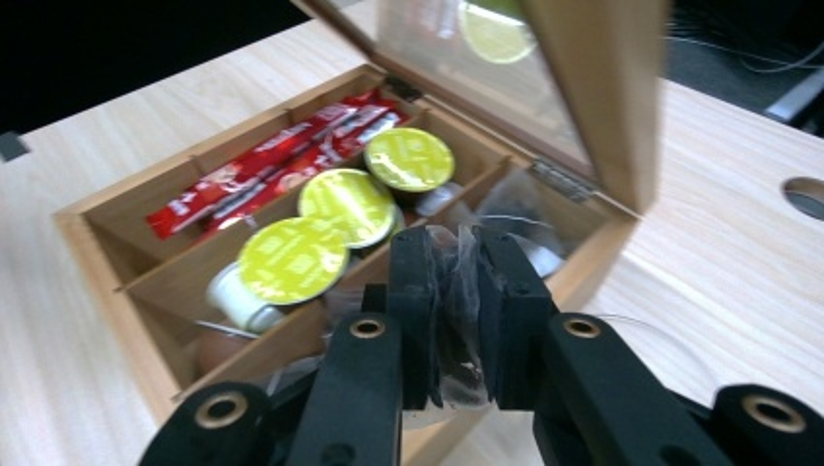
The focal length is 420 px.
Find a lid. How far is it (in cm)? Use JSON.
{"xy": [292, 257], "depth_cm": 20.2}
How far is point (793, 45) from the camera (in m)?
1.572
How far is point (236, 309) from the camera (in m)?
0.224
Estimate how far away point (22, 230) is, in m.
0.326
